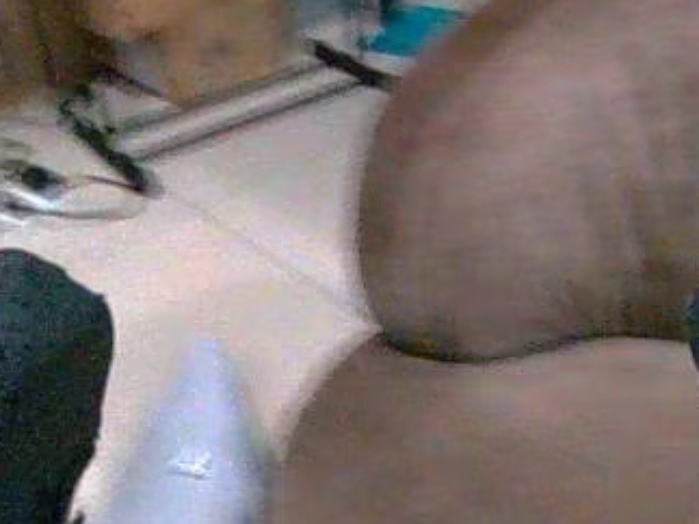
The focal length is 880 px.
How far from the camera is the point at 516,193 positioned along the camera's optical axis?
2.400 feet

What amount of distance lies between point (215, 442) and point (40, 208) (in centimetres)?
108.4

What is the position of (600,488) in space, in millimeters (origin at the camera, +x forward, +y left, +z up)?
(657, -184, -165)

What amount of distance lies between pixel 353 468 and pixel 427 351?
143 mm

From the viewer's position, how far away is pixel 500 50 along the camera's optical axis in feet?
2.375

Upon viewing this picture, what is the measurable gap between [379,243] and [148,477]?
270 millimetres

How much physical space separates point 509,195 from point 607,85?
12.2 cm

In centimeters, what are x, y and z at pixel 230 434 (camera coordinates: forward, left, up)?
(75.5, 10.0, -14.6)

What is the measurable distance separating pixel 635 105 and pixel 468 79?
0.464 feet

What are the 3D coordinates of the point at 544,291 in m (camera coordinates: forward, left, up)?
(0.776, -0.171, -0.025)

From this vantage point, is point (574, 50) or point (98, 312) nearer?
point (98, 312)

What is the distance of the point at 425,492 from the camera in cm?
66.9

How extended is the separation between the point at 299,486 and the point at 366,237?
214 millimetres

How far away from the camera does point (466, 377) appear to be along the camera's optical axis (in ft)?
2.564

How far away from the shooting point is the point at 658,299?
2.624ft

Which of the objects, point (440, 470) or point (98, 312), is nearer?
point (98, 312)

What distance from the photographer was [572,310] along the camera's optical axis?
0.796 meters

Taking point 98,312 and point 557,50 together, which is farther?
point 557,50

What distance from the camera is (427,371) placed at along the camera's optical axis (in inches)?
31.23

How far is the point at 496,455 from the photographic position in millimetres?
693

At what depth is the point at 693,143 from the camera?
740 millimetres
